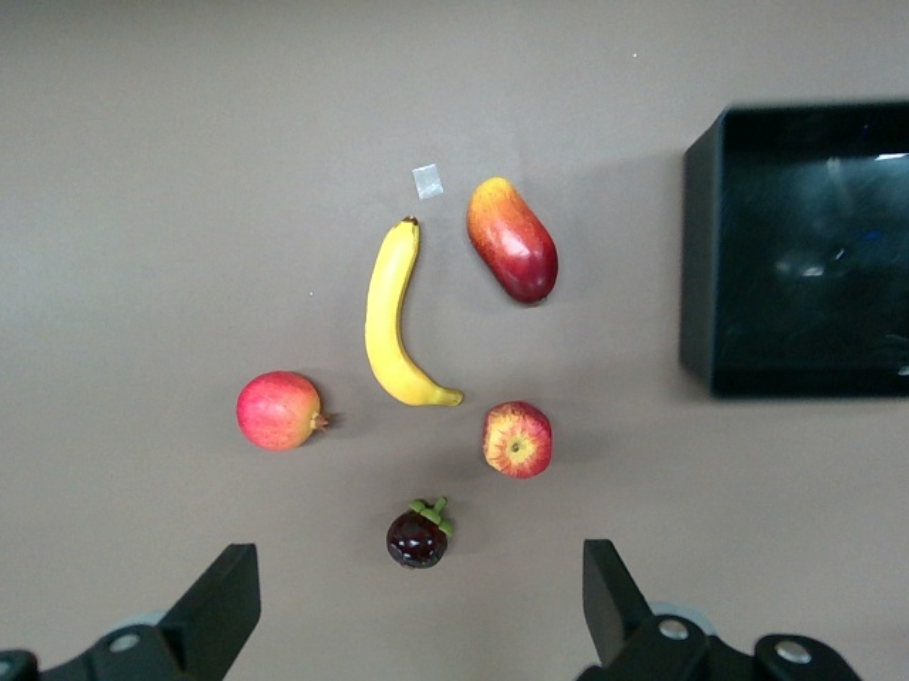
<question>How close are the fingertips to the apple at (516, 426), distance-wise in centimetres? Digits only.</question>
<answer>34.9</answer>
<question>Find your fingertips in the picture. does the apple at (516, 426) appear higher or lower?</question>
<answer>higher</answer>
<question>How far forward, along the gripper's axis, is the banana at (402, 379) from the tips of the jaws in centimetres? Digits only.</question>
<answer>37.2</answer>
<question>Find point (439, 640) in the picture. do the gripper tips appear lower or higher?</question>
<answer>higher</answer>
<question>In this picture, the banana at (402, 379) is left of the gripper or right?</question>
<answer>left</answer>
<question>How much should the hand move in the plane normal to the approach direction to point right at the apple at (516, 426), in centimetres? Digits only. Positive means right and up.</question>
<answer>(6.2, -4.1)</answer>
